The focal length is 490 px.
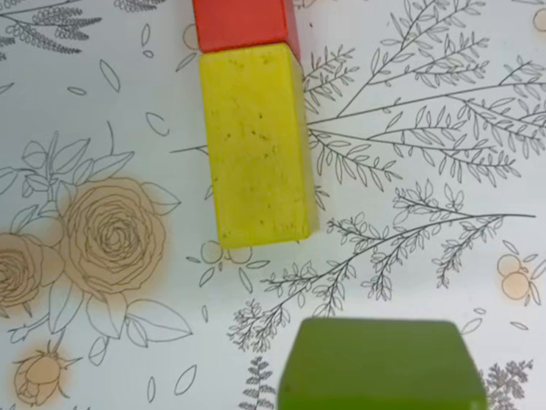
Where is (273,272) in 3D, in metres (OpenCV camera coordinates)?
(0.002, 0.024, 0.192)

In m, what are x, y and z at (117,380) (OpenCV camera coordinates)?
(-0.056, 0.062, 0.205)

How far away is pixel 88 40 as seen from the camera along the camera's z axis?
205 millimetres

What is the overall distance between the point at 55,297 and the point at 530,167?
0.612ft

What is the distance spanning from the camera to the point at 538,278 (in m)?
0.170

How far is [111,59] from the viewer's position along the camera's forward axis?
20.3cm

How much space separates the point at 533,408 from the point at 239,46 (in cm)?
16.1

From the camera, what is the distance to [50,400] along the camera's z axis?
211 mm

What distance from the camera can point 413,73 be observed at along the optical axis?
0.179 m

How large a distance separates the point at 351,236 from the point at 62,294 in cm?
11.3

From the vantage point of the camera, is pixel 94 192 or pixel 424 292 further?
pixel 94 192

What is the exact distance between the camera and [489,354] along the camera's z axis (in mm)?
175

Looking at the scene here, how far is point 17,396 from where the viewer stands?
0.213 meters

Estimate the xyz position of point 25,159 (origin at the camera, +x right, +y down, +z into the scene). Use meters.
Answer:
(-0.091, -0.017, 0.211)

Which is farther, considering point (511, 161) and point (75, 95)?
point (75, 95)

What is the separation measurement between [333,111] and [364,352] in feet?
0.399

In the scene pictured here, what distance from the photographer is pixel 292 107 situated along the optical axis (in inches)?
6.29

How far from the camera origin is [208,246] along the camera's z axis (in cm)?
19.7

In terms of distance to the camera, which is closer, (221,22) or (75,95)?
(221,22)

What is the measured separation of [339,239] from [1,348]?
13.6 cm
